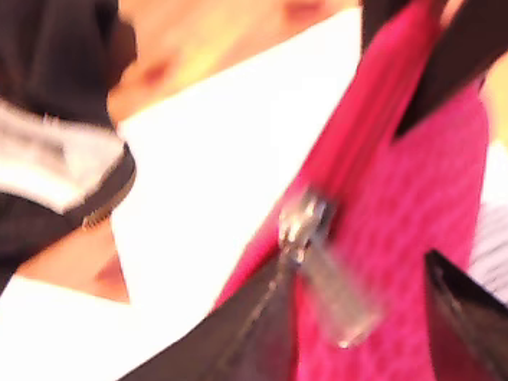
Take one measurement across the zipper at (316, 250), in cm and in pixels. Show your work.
Actual span: about 3.2 cm
Opposite edges: (294, 200), (357, 344)
Span in pixels = sqrt((357 - 294)^2 + (344 - 200)^2) = 157 px
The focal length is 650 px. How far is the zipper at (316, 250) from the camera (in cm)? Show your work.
Depth = focal length * actual span / span in pixels = 650 * 3.2 / 157 = 13.2 cm
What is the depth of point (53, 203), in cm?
37.7
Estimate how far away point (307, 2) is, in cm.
44.2
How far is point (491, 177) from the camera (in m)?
0.345
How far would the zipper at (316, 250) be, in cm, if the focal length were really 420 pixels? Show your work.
Depth = focal length * actual span / span in pixels = 420 * 3.2 / 157 = 8.6 cm
